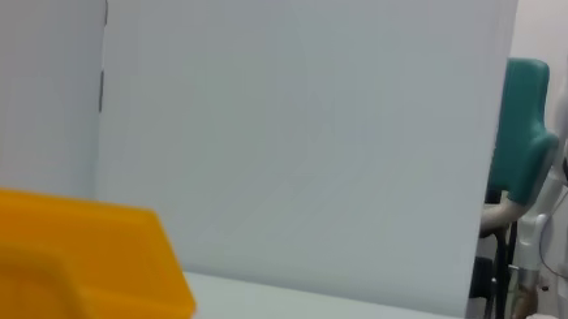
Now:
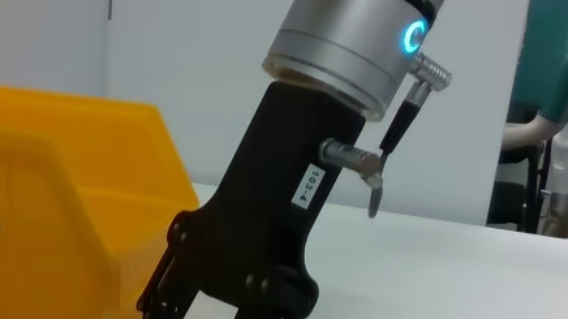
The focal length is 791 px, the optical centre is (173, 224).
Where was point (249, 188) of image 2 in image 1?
moved
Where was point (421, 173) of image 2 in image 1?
[402, 266]
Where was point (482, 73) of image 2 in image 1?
[459, 172]
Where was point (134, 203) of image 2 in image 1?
[133, 306]
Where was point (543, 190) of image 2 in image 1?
[511, 265]
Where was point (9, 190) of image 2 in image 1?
[20, 304]
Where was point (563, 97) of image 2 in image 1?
[529, 181]
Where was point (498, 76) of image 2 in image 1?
[474, 175]
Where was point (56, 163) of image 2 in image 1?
[68, 279]
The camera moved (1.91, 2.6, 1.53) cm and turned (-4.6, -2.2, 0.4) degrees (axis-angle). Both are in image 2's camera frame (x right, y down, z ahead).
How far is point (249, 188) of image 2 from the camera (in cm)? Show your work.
Same point in image 1: it moved, so can't triangulate
Depth by eye ≈ 32.0 cm
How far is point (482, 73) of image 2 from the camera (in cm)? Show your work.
Same point in image 1: (459, 172)
Lens distortion: small
Without the rotation = (459, 172) rotated by (4.6, 2.2, -0.4) degrees = (496, 104)
Parallax in y = 104 - 73 = 31 px
Pixels from centre = 104 - 224 = -120 px
Depth = (focal length × move down - pixels from centre × move ahead) / parallax = (791 × 2.6 - (-120) × 1.53) / 31 = (2056.6 - (-183.6)) / 31 = 2240.2 / 31 = 72.3 cm
